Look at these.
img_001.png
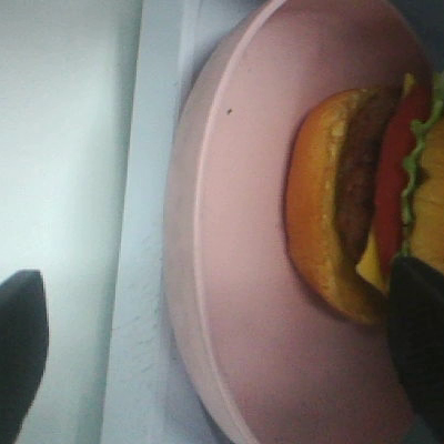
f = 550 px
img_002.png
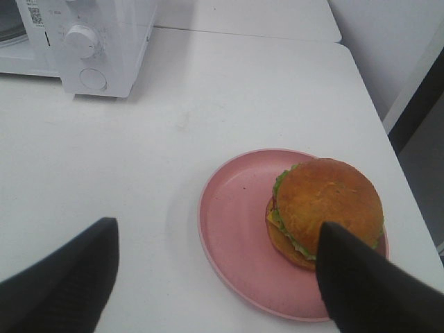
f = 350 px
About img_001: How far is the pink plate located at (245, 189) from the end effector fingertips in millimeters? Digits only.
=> 115
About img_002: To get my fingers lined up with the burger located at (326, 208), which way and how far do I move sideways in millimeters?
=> right by 96
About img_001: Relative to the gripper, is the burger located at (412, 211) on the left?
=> no
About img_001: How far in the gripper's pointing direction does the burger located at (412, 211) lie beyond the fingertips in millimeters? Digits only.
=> 82
